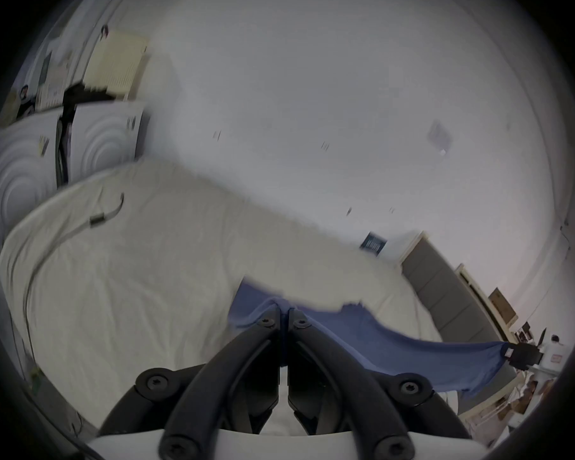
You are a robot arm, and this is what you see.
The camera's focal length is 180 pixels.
how about the point at column 405, row 198, is it farther than 59 centimetres from the camera
(Y/N)
Answer: Y
How much is the distance from the point at column 184, row 195 to the point at column 418, row 210?
Answer: 146 centimetres
For this image, is the point at column 418, row 210 less than 300 centimetres away from the camera? (Y/N)
Answer: Y
What's the z-distance of the point at column 184, row 195 from the camera?
Answer: 75 centimetres
